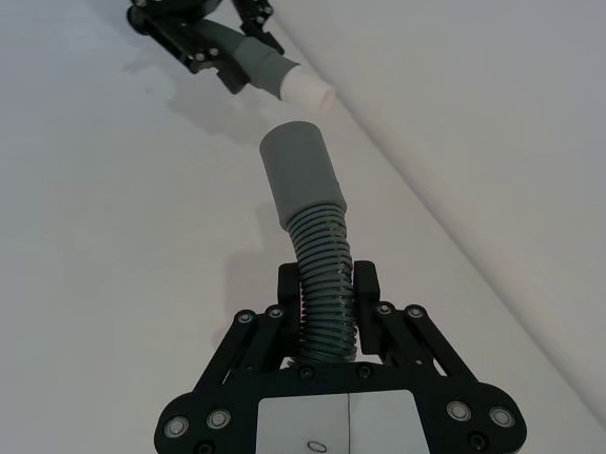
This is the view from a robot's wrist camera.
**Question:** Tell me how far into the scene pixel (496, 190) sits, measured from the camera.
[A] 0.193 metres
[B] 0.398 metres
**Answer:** [B]

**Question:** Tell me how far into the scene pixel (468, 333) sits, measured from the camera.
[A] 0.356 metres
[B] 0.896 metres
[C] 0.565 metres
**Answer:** [A]

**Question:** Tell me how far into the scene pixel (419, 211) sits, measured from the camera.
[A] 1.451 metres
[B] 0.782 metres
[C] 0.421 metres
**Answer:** [C]

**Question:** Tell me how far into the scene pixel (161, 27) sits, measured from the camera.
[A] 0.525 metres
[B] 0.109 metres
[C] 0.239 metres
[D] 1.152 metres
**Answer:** [C]

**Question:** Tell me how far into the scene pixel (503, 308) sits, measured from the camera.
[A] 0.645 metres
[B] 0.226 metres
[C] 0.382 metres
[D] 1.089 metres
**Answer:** [C]

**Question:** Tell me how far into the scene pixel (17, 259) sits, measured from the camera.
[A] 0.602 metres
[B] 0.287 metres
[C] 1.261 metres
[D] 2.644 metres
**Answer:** [B]

